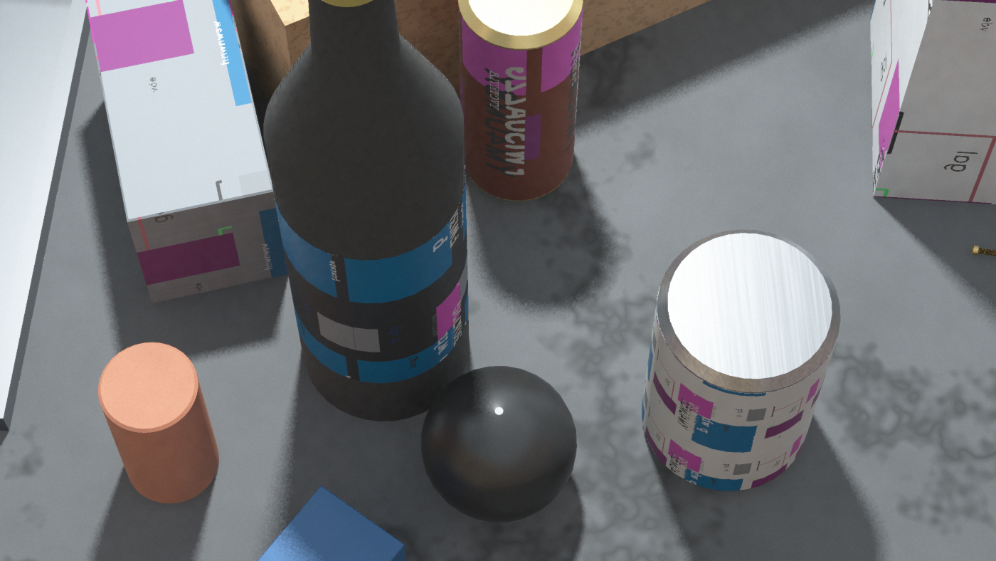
please estimate depth for pixel (528,482) Answer: 88.4 centimeters
Where along the depth axis is the can at (519,93), counting from the camera? Answer: 92.1 centimeters
Could you check if the ball at (499,443) is closer to the camera than 40 centimeters? Write 1 for yes and 0 for no. Answer: 0
